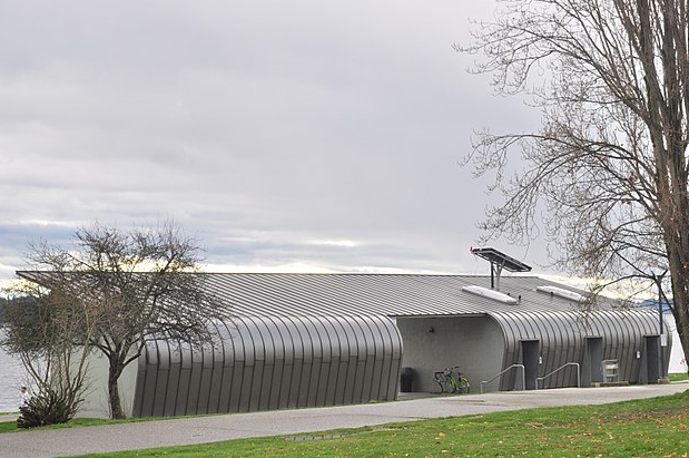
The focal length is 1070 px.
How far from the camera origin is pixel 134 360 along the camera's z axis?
108ft

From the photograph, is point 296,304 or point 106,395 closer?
point 106,395

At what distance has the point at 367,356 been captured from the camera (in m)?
38.2

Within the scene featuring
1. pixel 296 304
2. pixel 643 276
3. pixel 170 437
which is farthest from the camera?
pixel 296 304

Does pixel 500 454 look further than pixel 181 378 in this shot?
No

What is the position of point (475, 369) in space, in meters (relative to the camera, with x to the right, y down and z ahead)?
(5.52, 5.89, 44.81)

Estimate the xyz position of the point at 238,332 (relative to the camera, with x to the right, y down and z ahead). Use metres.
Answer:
(-3.53, 3.45, 35.65)

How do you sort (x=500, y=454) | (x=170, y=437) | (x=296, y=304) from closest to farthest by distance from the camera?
(x=500, y=454), (x=170, y=437), (x=296, y=304)

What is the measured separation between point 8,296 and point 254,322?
369 inches

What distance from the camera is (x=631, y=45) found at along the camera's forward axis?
78.7 ft

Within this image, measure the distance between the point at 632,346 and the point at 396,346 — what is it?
1439 cm

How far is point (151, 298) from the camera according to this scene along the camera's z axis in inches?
1226

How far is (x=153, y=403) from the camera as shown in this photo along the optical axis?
33374mm

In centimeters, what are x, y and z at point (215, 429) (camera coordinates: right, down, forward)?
(-272, 422, 2254)

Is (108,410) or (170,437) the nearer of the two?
(170,437)

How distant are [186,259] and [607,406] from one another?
13.4m

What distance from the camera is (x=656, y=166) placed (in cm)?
2393

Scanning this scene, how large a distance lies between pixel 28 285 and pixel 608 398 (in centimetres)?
1647

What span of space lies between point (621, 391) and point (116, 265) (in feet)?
51.3

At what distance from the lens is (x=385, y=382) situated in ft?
128

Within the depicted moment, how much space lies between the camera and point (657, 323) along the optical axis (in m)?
49.6

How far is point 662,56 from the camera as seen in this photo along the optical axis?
23945 mm

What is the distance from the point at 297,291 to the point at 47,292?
1643 centimetres
